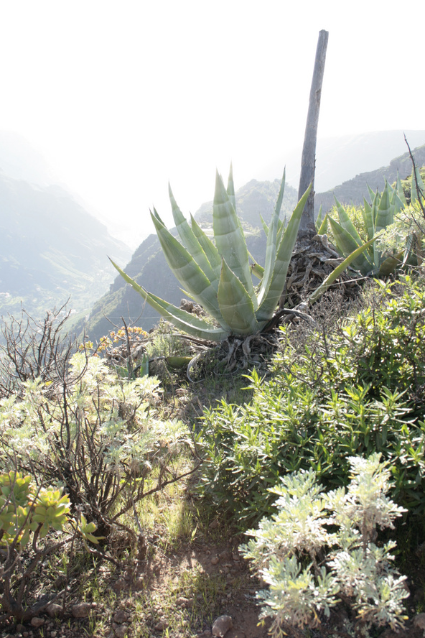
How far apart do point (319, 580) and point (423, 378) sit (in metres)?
1.03

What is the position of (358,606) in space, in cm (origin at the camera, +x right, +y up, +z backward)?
(44, -86, -117)

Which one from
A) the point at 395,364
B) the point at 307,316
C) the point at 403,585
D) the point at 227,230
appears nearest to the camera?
the point at 403,585

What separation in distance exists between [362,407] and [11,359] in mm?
2579

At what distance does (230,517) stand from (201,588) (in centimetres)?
44

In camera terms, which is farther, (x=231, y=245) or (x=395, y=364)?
(x=231, y=245)

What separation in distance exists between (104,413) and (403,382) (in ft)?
5.15

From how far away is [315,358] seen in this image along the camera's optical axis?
2.22 m

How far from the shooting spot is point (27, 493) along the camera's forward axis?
1.65 metres

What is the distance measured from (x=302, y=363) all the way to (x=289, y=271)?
122 inches

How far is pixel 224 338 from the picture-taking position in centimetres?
445

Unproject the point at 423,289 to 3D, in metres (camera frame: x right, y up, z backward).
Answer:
(1.09, 0.15, -2.01)

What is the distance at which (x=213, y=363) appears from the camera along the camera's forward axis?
4438mm

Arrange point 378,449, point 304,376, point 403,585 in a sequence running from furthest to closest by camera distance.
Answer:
1. point 304,376
2. point 378,449
3. point 403,585

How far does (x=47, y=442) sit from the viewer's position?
1.98 meters

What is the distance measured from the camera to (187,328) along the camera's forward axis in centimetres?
449

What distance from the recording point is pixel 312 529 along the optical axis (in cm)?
115

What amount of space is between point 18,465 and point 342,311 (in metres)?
2.84

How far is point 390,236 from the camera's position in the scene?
4574 millimetres

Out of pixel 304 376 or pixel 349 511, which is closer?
pixel 349 511

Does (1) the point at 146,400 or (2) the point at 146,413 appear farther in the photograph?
(1) the point at 146,400

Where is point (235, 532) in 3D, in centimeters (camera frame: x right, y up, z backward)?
(12, -115, -213)

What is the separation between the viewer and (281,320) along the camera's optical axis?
14.4ft
